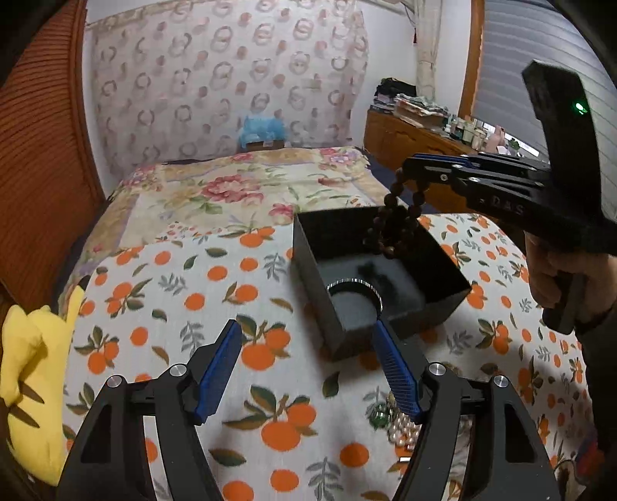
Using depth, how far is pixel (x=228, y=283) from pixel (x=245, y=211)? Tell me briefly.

Between pixel (x=228, y=283) and pixel (x=245, y=211), the distance is 0.64 metres.

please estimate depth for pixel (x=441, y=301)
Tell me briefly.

Measured from the camera, pixel (x=441, y=301) is 0.16 metres away.

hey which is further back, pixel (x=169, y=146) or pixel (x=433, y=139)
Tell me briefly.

Between pixel (x=169, y=146) and pixel (x=433, y=139), the object deeper in the scene is pixel (x=169, y=146).

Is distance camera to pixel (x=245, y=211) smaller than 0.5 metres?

No

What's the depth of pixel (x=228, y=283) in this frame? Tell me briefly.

The camera is separated from pixel (x=228, y=283) by 0.23 metres.

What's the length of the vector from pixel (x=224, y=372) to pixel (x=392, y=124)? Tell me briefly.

Pixel (x=224, y=372) and pixel (x=392, y=124) are 2.09 metres apart.

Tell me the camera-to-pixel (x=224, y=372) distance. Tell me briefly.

The camera sees pixel (x=224, y=372) at a depth of 0.09 metres.

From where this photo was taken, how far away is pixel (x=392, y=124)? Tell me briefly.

In this image, the depth of pixel (x=392, y=124) is roughly 1.64 metres.

